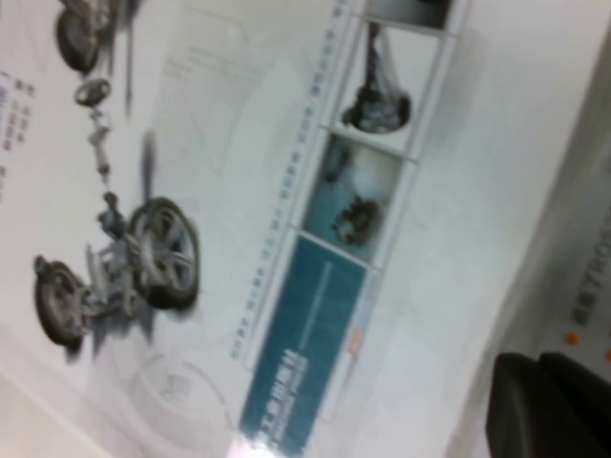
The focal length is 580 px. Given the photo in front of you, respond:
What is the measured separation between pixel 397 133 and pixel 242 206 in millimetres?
54

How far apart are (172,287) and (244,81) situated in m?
0.072

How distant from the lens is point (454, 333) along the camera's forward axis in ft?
0.480

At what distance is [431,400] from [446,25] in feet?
0.310

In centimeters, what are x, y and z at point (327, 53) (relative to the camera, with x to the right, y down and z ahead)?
(0.7, -5.2, 16.0)

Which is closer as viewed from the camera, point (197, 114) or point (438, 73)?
point (438, 73)

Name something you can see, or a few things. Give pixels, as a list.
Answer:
- cover (315, 239)

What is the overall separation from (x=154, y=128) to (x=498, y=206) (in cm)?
11.6

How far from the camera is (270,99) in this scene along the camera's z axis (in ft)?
0.558

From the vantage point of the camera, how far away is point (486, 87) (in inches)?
5.46

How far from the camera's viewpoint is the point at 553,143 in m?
0.132

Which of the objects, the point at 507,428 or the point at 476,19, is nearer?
the point at 507,428

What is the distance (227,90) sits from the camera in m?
0.178

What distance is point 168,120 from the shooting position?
7.56 inches

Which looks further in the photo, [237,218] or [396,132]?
[237,218]

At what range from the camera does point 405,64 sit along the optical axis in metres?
0.149

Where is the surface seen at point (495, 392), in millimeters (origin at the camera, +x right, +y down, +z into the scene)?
(38, 30, 117)

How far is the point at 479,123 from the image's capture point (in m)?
0.140
